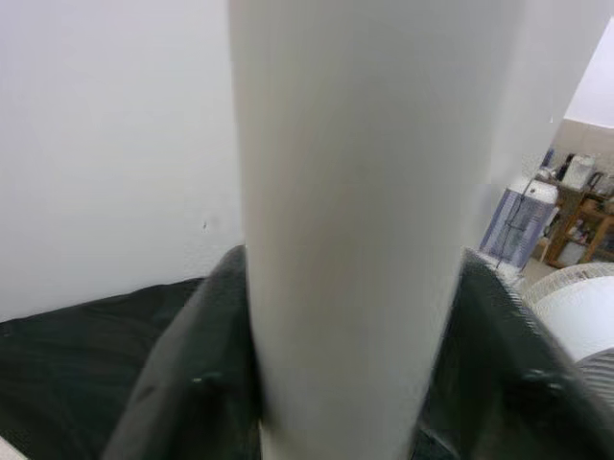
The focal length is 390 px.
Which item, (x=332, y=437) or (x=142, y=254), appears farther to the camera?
(x=142, y=254)

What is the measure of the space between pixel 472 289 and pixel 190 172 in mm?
502

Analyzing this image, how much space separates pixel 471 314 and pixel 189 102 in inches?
19.45

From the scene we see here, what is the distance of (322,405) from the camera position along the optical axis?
0.060 meters

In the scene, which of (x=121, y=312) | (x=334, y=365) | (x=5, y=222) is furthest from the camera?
(x=121, y=312)

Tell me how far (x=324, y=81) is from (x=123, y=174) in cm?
46.8

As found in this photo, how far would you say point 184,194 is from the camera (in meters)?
0.528

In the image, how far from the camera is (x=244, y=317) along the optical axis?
62mm

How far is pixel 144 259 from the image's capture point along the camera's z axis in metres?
0.517

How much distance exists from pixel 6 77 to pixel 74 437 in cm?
37.1

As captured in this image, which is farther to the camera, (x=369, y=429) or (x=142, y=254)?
(x=142, y=254)

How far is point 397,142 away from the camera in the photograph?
0.053m

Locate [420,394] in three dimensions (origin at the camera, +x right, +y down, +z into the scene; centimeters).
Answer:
(1.8, 2.8, 6.5)

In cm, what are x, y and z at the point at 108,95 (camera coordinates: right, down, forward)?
(-22.2, -14.6, 42.6)

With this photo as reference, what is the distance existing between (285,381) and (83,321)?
531 mm

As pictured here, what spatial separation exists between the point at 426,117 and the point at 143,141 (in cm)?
47.5

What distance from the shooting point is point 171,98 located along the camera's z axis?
0.472 metres

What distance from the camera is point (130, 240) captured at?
0.494m

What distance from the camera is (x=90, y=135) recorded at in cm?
42.4

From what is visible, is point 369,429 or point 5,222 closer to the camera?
point 369,429

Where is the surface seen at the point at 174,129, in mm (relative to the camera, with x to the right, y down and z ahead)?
(-171, -124, 487)

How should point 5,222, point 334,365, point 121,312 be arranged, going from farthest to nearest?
point 121,312, point 5,222, point 334,365

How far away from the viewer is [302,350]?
0.057 m
